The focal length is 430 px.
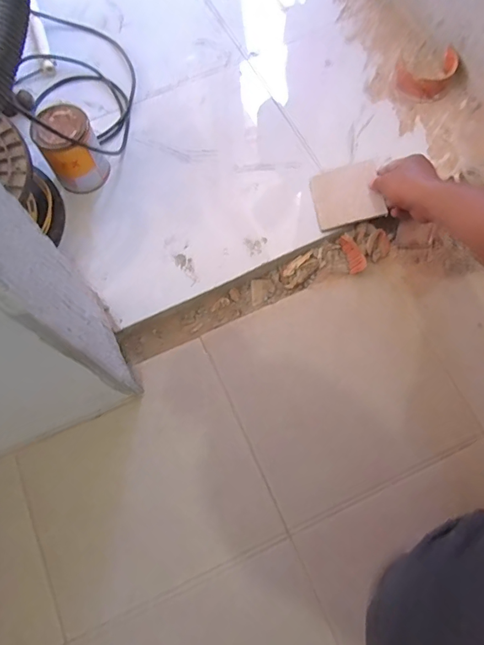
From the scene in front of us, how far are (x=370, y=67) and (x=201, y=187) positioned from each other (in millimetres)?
393

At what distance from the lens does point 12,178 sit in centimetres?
57.8

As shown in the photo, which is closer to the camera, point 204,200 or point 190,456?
point 190,456

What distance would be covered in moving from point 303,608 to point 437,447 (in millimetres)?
273

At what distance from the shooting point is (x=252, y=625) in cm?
53.5

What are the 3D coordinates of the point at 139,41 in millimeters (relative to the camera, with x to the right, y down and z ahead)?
(-198, -541, 831)

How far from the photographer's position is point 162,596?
55.5 cm

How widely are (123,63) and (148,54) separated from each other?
0.166ft

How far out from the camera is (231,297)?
0.675 metres

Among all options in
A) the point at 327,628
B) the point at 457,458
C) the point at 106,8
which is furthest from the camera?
the point at 106,8

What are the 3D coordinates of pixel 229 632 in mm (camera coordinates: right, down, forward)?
(-15, 384, 536)

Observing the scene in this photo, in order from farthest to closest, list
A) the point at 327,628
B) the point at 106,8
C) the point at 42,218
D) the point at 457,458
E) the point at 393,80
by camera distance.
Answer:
the point at 106,8, the point at 393,80, the point at 42,218, the point at 457,458, the point at 327,628

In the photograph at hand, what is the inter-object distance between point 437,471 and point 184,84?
767mm

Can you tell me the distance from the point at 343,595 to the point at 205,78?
2.805ft

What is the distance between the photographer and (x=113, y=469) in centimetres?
59.4

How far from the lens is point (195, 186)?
0.711 m

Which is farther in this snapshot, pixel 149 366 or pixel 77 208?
pixel 77 208

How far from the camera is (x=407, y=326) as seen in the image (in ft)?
2.117

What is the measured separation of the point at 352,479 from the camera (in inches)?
23.36

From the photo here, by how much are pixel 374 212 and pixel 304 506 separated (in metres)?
0.434

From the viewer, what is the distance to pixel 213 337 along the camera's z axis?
64.8cm

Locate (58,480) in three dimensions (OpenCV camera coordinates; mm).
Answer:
(-252, 217, 593)
